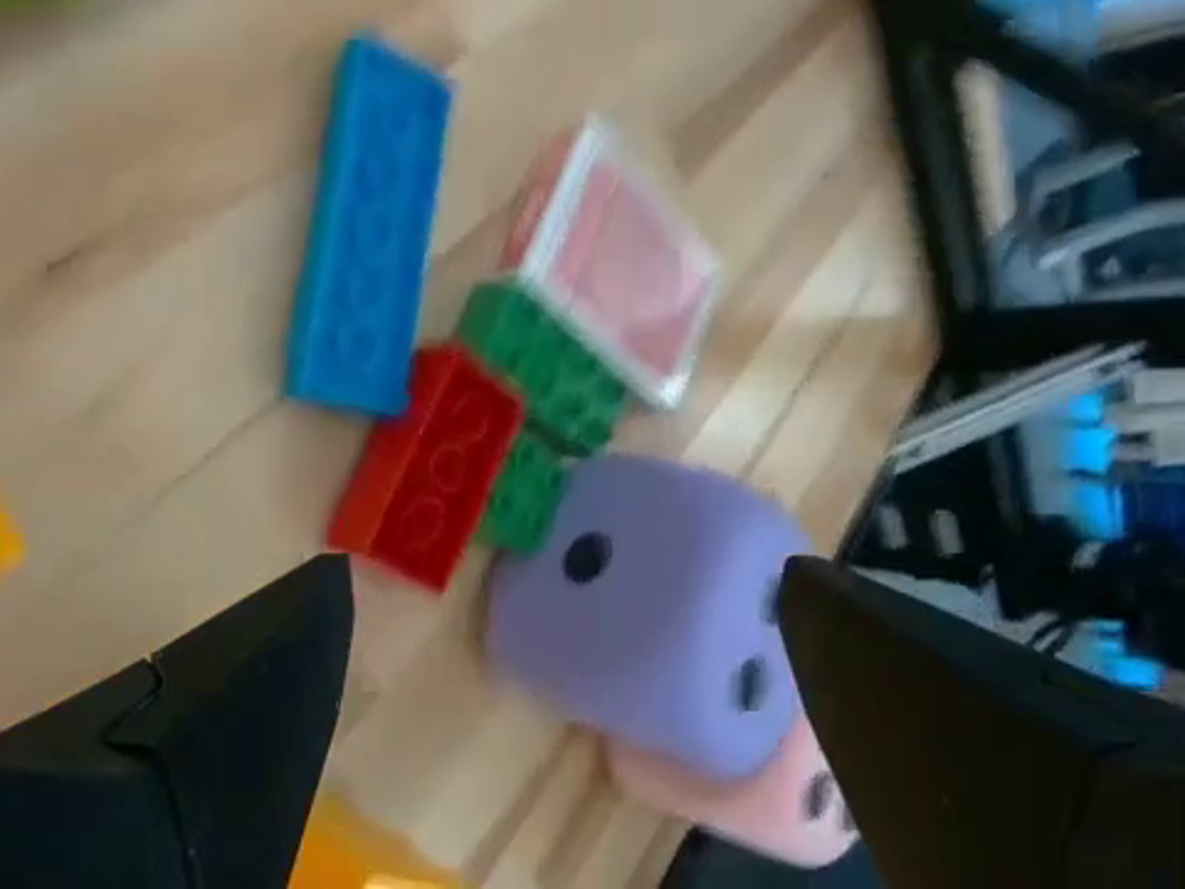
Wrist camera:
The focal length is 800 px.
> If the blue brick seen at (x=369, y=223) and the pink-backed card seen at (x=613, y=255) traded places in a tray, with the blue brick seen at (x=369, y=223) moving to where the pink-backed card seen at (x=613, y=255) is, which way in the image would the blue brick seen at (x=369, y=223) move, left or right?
right
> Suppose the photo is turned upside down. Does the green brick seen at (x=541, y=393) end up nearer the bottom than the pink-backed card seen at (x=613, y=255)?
no
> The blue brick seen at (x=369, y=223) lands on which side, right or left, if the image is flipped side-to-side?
right
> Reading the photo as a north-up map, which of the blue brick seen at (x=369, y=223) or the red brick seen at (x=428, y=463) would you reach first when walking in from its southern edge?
the red brick
